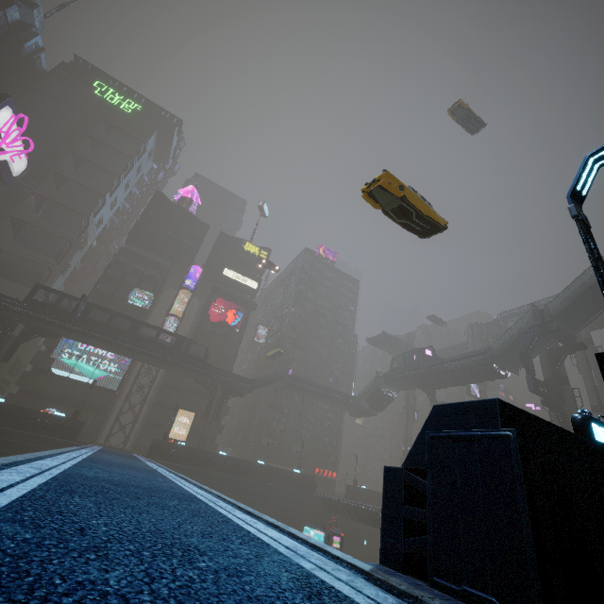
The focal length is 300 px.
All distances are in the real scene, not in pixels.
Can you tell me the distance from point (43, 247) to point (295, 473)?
55.8 metres

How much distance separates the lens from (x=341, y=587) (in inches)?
105

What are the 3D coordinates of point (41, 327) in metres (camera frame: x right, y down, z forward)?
(-32.55, 3.13, 37.81)

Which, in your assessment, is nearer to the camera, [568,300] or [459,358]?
[568,300]

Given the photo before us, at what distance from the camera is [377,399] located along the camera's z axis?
165ft

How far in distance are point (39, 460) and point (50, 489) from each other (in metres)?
4.79

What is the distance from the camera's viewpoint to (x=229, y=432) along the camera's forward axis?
62.5 m

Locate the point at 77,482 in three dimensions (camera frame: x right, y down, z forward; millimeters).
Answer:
(-3801, 3065, 5121)

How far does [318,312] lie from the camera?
68688 millimetres

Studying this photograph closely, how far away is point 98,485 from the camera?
532 centimetres

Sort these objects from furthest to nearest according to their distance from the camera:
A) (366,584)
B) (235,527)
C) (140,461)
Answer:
(140,461) > (235,527) > (366,584)

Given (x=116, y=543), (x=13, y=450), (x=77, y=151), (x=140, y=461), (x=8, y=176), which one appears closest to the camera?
(x=116, y=543)

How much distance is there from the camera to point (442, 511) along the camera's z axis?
359cm

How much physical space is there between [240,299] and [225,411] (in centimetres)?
2122

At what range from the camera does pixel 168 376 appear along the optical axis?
4944 centimetres

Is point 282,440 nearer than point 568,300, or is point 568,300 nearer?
point 568,300

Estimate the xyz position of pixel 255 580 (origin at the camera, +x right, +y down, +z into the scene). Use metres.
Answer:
(-0.36, 2.16, 2.34)

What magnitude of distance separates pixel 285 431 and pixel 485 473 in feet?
190

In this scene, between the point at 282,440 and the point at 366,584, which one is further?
the point at 282,440

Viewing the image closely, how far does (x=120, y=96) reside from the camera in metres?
69.9

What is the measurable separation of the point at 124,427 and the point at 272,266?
1312 inches

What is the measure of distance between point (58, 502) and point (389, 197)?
569 inches

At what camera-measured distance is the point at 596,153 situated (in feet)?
18.2
